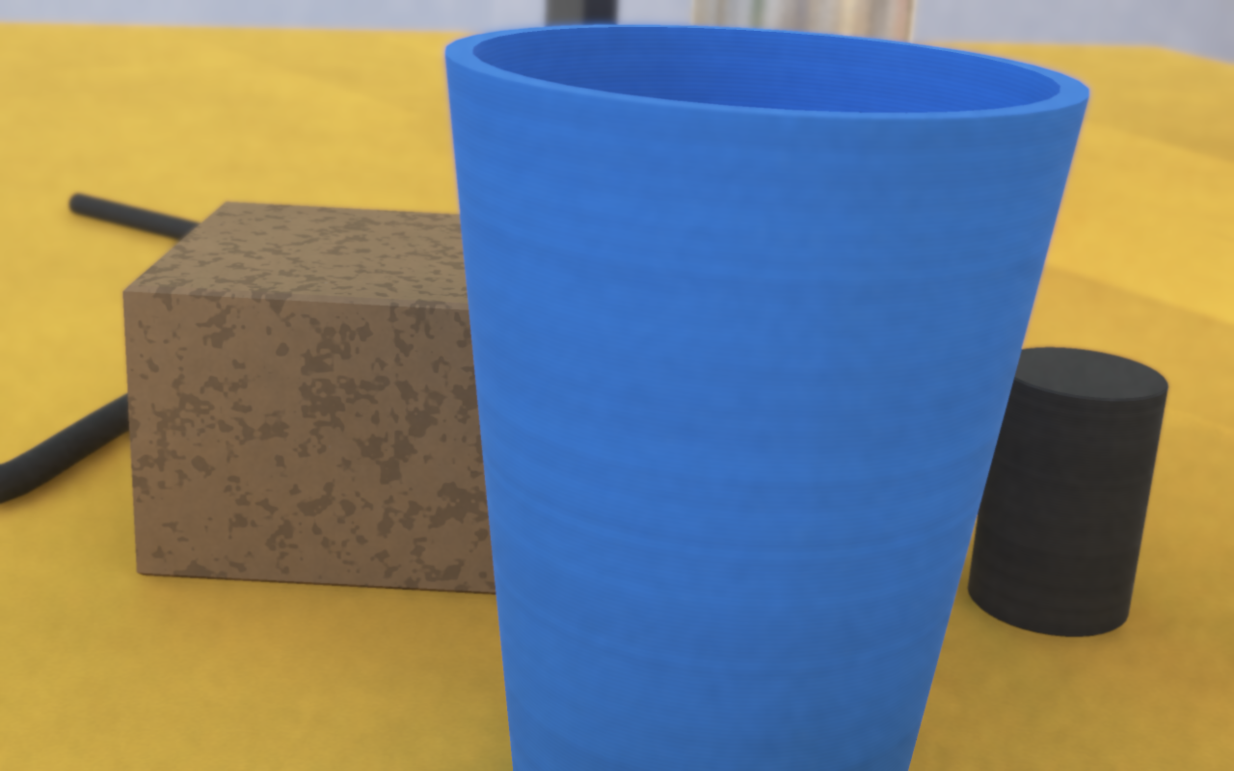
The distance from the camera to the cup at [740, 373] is 15.0 centimeters.
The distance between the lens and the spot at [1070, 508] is 23.8 centimeters.
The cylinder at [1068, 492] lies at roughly 23.7 centimeters from the camera.
